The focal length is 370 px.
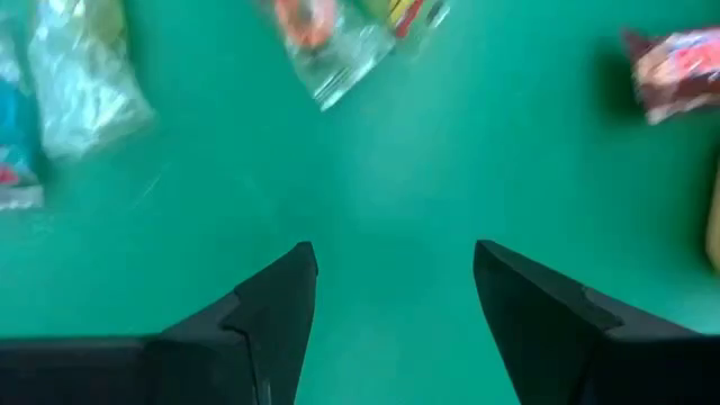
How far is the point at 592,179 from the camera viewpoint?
6.86 inches

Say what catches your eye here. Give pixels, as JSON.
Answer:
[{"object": "clear wrapped sweet", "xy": [349, 39]}]

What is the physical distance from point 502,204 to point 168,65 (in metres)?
0.156

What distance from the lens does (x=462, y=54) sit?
16.6cm

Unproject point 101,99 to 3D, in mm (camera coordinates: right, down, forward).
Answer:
(-100, -40, 142)

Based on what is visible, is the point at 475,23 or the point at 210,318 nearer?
the point at 210,318

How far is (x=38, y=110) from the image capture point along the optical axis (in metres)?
0.139

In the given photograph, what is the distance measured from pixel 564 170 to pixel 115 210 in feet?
0.650

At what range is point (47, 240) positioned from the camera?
14.2 cm

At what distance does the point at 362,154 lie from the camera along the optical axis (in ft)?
0.522

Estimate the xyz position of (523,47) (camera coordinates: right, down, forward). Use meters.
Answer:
(0.078, -0.072, 0.170)

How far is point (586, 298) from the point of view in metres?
0.068

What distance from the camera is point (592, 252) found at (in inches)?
6.84

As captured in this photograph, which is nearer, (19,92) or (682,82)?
(19,92)

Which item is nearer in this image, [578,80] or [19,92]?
[19,92]

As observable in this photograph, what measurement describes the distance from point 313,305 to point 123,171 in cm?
10.3

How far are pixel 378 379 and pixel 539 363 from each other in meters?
0.100

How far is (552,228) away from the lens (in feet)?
0.561
